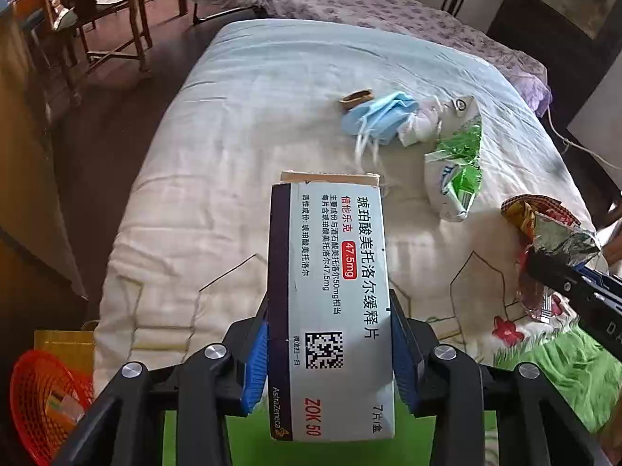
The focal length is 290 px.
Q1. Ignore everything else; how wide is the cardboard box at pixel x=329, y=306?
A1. 1.7 in

